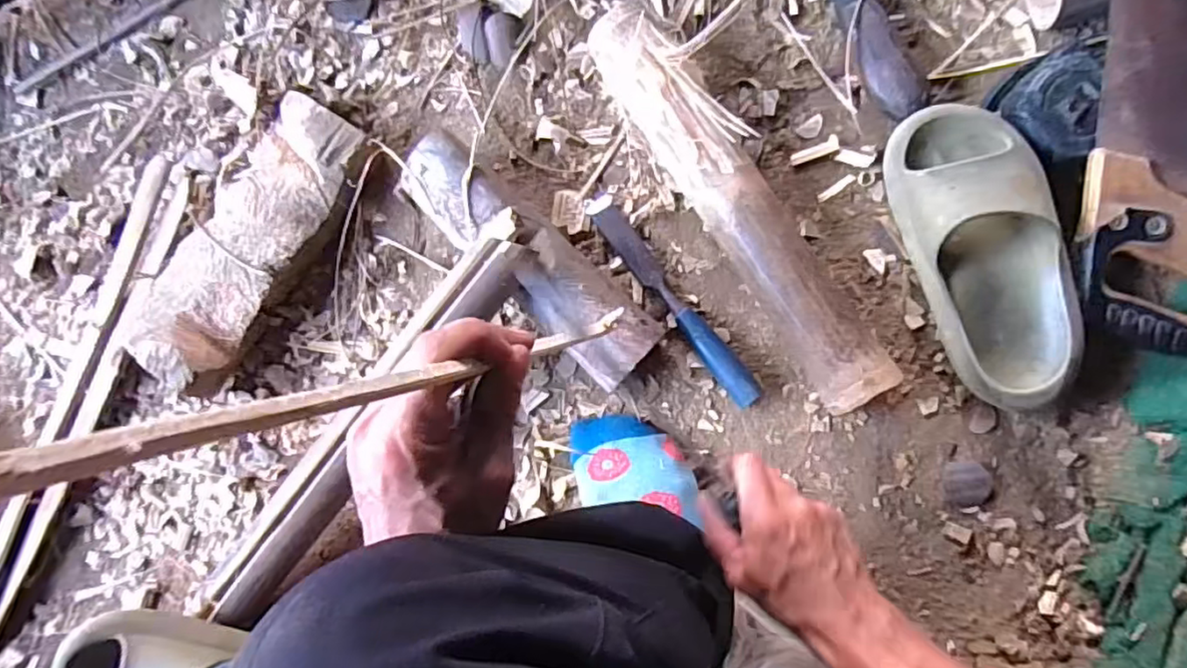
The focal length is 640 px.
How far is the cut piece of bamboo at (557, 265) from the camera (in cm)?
58.0
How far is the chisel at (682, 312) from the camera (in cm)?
58.1
